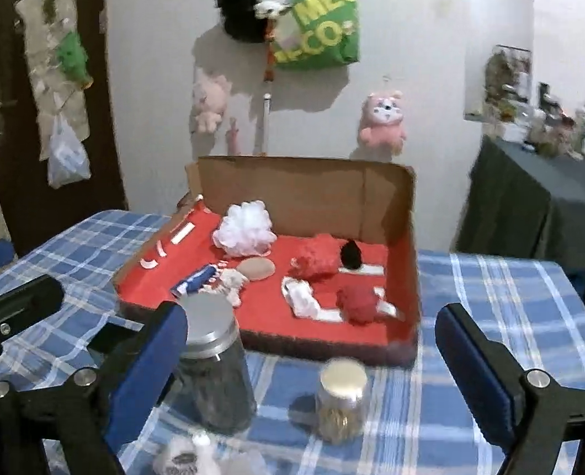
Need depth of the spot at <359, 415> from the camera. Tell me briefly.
About 240 millimeters from the camera.
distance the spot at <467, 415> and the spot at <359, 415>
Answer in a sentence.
It's about 119 millimeters.
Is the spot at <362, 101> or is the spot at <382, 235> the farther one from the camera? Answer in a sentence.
The farther one is the spot at <362, 101>.
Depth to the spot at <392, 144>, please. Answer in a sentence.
The spot at <392, 144> sits about 1257 millimeters away.
